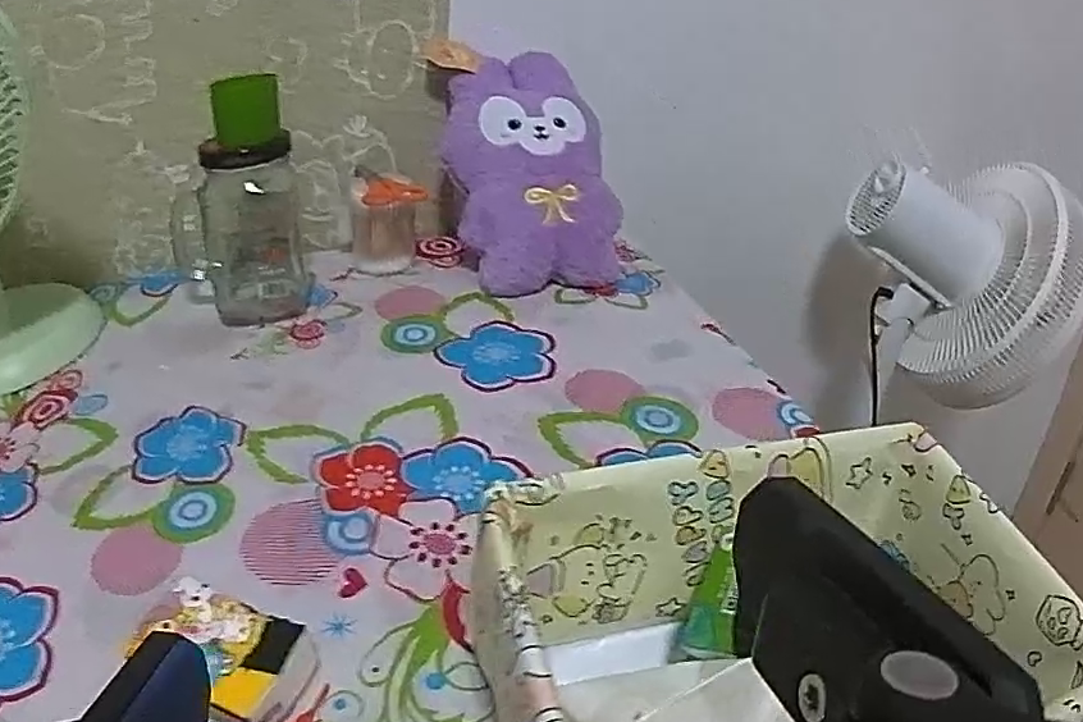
<question>Which of the purple plush bunny or the green lid would a right-to-left scan of the image pass over first?</question>
<answer>the purple plush bunny</answer>
<question>If a tool sweeps the purple plush bunny leftward in the camera image, does the purple plush bunny get closer to the green lid?</question>
<answer>yes</answer>
<question>With image rows numbered from the top starting at zero, is the row number of the purple plush bunny smaller than that of the green lid?</question>
<answer>no</answer>
